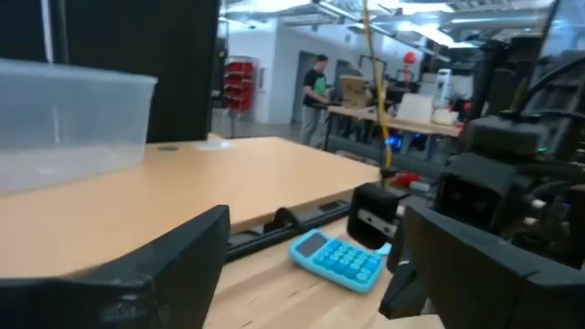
1. Estimate the distance between the camera and pixel (356, 124). Answer in meters. Number only.
3.620
2. Does pixel (50, 190) fall at a range of less than 0.53 m from the camera? Write 1 for yes and 0 for no.
0
3. What's the distance from my viewpoint to pixel (318, 296)? Answer in meters. Number only.
0.457
4. Estimate, in the real 3D scene, the distance from pixel (318, 296) to pixel (50, 190). Answer in meters. Number only.
0.646
5. Any idea how far pixel (369, 277) is from pixel (274, 56)? Answer in meters. Number only.
6.054
6. What distance is pixel (164, 224) from the camera at? Answer in meters. Number only.
0.588
7. Relative to the camera, is pixel (369, 277) farther off than pixel (274, 56)? Write 1 for yes and 0 for no.
0
8. Quick check: how far is pixel (164, 224) from pixel (26, 17)? Answer in meters. Number only.
0.819
